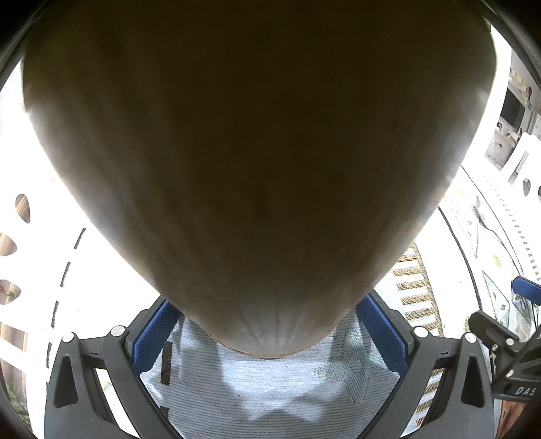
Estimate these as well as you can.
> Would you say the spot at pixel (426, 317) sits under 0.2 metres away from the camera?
yes
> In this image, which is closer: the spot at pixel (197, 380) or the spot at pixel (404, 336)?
the spot at pixel (404, 336)
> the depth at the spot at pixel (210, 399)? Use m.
0.08 metres
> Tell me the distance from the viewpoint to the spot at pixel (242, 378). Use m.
0.09 metres
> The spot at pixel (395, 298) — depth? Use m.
0.11 metres
